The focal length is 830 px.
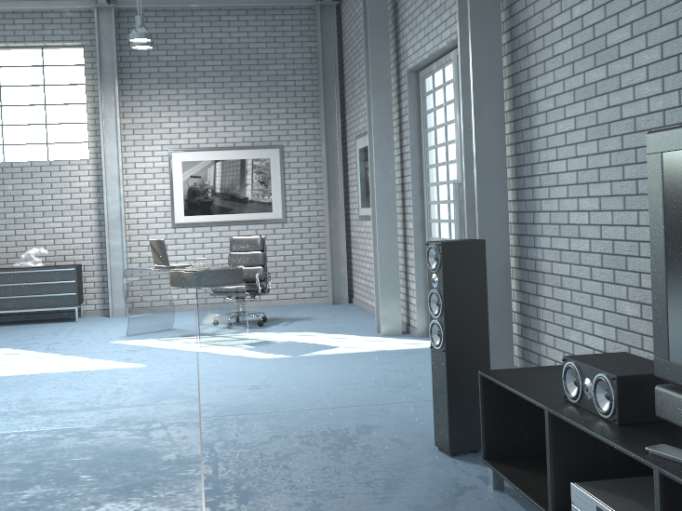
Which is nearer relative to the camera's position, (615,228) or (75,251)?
(615,228)

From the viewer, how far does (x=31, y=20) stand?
33.3ft

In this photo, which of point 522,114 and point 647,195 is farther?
point 522,114

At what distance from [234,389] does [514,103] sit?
2686mm

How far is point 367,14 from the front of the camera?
7980mm

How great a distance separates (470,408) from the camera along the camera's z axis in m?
4.08

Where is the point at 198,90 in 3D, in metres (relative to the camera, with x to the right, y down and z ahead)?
(-1.85, -2.14, 10.57)

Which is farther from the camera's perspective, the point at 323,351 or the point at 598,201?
the point at 323,351

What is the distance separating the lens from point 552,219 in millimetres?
4787

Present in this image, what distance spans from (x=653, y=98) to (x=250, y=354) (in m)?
4.40

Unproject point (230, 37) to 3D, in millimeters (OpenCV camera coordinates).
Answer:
(-1441, -2836, 10611)

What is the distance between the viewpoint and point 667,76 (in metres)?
3.59

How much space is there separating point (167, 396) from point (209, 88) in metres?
5.91

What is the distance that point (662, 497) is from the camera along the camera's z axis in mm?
2272

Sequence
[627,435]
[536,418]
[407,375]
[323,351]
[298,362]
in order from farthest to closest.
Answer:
[323,351]
[298,362]
[407,375]
[536,418]
[627,435]

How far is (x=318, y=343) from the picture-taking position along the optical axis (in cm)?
762

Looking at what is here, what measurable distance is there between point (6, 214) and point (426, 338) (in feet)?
18.8

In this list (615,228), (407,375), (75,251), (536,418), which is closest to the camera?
(536,418)

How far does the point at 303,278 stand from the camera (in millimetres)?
10929

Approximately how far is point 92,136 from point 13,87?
1209mm

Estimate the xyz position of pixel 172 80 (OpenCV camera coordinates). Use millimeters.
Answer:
(-2175, -2260, 10503)

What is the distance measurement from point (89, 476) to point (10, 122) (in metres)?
7.63

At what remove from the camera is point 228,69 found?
10621 millimetres
